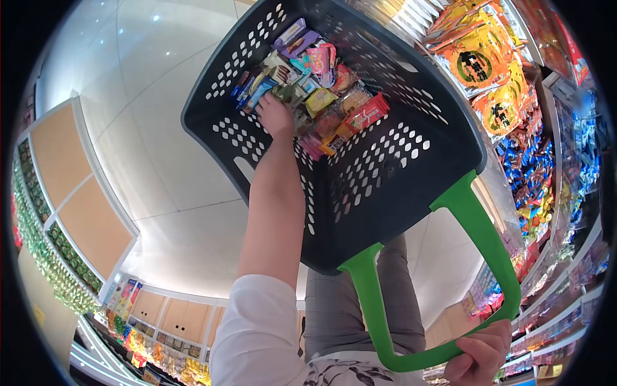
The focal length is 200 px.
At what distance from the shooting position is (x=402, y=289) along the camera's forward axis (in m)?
0.57

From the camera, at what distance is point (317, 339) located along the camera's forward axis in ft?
1.38

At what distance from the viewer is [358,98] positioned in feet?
1.77

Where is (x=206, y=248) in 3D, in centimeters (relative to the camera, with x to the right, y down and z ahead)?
(-83.7, 39.8, 131.7)

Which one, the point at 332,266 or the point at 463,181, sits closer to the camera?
the point at 463,181

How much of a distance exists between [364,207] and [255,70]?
0.44m

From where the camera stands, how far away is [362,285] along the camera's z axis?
1.001ft

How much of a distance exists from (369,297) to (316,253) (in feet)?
0.50

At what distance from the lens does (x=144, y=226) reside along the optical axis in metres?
1.27

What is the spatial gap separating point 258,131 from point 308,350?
631 millimetres

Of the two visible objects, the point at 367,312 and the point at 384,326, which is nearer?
the point at 384,326

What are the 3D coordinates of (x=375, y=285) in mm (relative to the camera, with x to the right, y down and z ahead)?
(100, 148, 294)

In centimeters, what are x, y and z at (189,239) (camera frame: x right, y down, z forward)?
(-97.9, 33.2, 127.5)

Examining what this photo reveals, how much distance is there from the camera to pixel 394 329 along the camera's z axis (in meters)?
0.44

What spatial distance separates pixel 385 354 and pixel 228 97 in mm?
642

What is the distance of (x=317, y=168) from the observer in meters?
0.63

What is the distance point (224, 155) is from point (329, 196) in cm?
29.0

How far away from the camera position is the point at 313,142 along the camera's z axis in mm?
619

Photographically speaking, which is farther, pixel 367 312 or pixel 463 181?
pixel 367 312

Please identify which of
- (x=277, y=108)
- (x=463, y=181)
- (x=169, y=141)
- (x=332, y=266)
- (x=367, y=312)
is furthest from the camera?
(x=169, y=141)

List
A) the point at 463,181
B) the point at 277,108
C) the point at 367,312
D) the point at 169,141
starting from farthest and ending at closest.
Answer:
the point at 169,141 > the point at 277,108 > the point at 367,312 > the point at 463,181

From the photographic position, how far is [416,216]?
0.961 feet

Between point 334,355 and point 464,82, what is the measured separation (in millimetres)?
628
